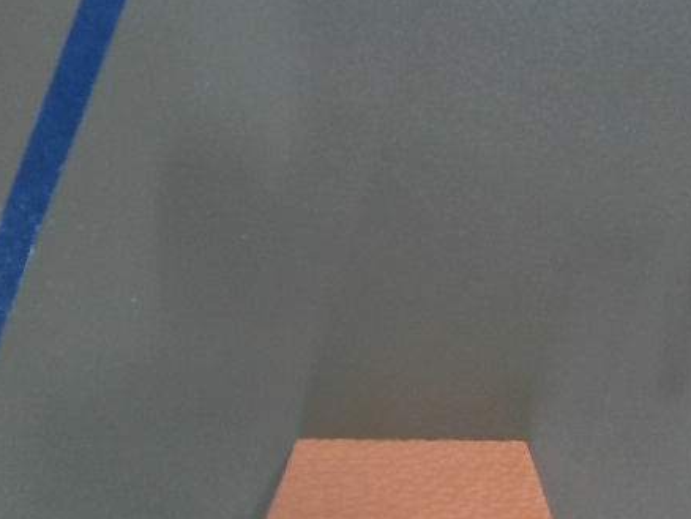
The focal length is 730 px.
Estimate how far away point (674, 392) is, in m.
0.20
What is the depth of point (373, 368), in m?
0.19
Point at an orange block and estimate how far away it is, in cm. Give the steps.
Position in the image: (406, 511)
Edge pixels: (272, 506), (546, 506)
Size in the image = 546 − 272 = 274 px
True size ≈ 5.9 cm
Distance from the camera = focal length × true size ÷ size in the image = 730 × 5.9 ÷ 274 = 15.7 cm
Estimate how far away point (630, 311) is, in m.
0.19
